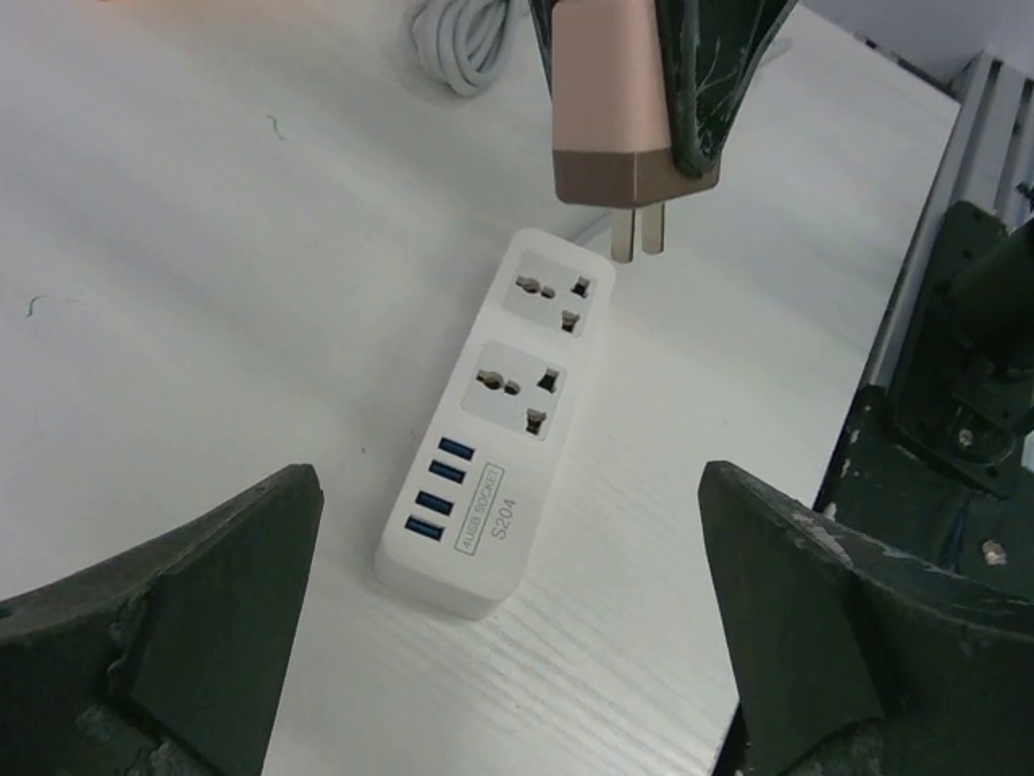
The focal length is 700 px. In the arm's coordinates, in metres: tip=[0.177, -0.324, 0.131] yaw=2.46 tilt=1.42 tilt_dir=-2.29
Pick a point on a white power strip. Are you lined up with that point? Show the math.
White power strip: at (458, 540)
Spot straight below the gripper: (444, 587)
Error right in the picture ≈ 0.003 m
Error up in the picture ≈ 0.015 m
Picture right, in the arm's axes = (cos(yaw), sin(yaw)) = (cos(2.46), sin(2.46)) = (-0.777, 0.630)
Picture up, in the arm's axes = (-sin(yaw), cos(yaw)) = (-0.630, -0.777)
Move = error right · picture right + error up · picture up = 0.003 · (-0.777, 0.630) + 0.015 · (-0.630, -0.777) = (-0.012, -0.010) m
Goal = tip + move = (0.177, -0.324) + (-0.012, -0.010) = (0.165, -0.334) m
Distance to move = √((-0.012)² + (-0.010)²) = 0.016 m
Lined up (within 0.02 m)? 0.016 < 0.02, so yes
